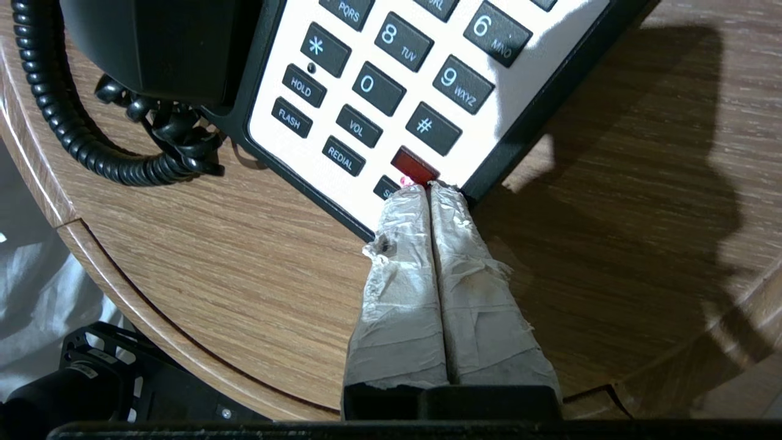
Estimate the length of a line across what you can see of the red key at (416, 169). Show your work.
Actual size ≈ 1.3 cm
Opposite edges: (396, 154), (431, 180)
Apparent size = √((431 − 396)² + (180 − 154)²) = 44 px
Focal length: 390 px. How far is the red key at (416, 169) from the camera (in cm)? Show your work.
Distance from the camera = focal length × actual size ÷ apparent size = 390 × 1.3 ÷ 44 = 11.5 cm
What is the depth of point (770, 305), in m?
0.12
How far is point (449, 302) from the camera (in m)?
0.08
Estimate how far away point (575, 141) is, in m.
0.13
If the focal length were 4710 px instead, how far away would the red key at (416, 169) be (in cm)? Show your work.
Distance from the camera = focal length × actual size ÷ apparent size = 4710 × 1.3 ÷ 44 = 139.2 cm
